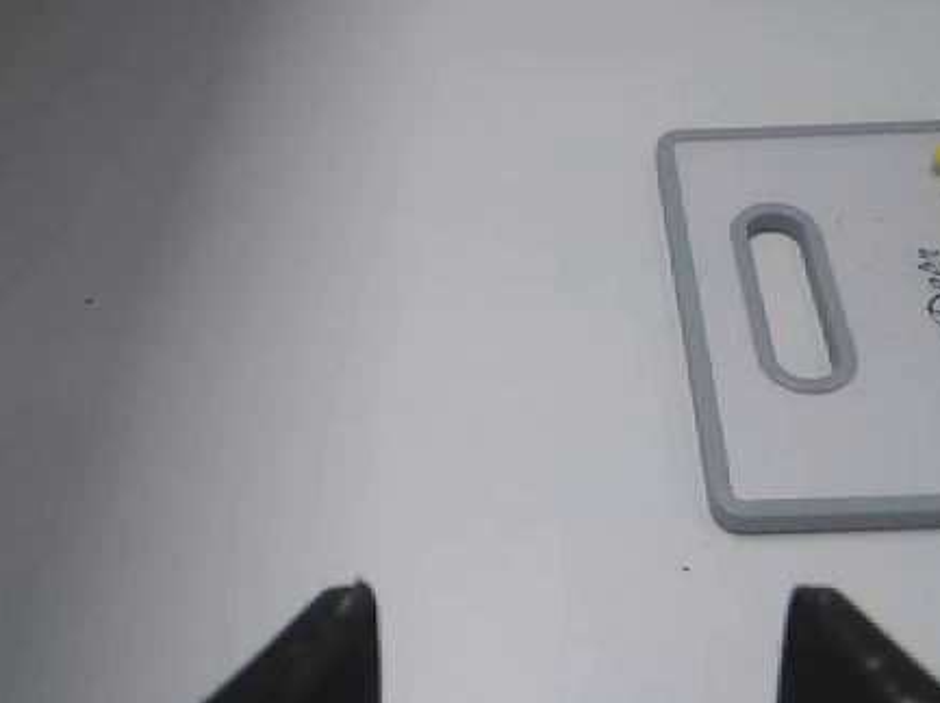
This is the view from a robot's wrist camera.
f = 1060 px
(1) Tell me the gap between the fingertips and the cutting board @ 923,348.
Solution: around 35.6 centimeters
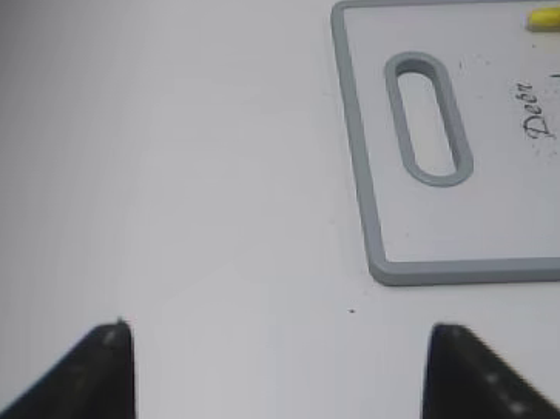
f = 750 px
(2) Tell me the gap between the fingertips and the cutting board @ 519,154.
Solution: around 35.5 centimeters
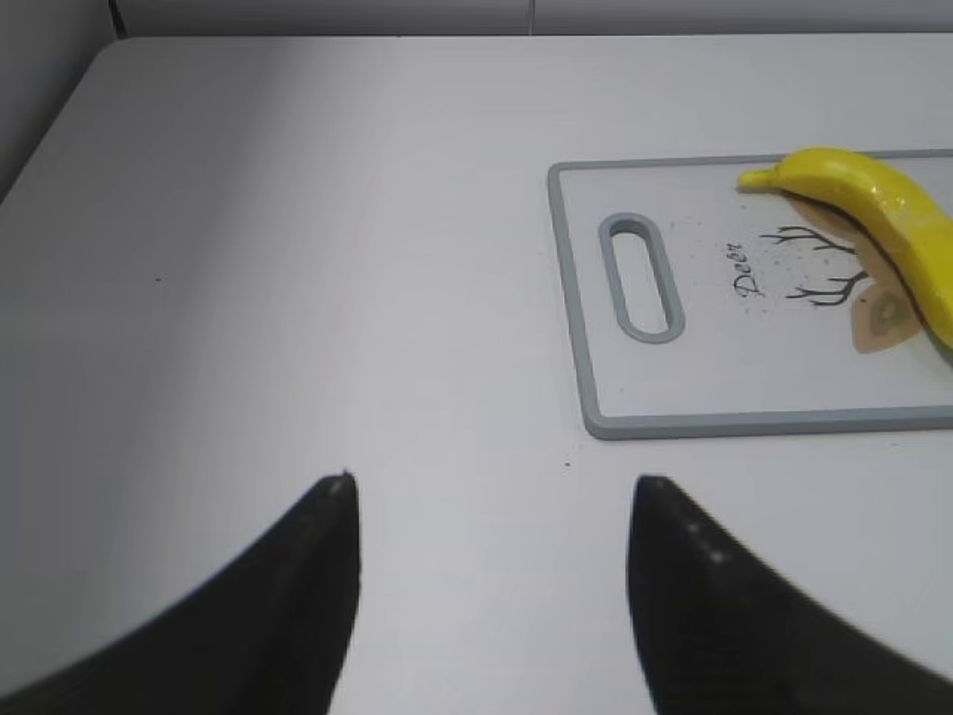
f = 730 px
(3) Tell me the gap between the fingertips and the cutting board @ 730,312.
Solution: around 35.5 centimeters
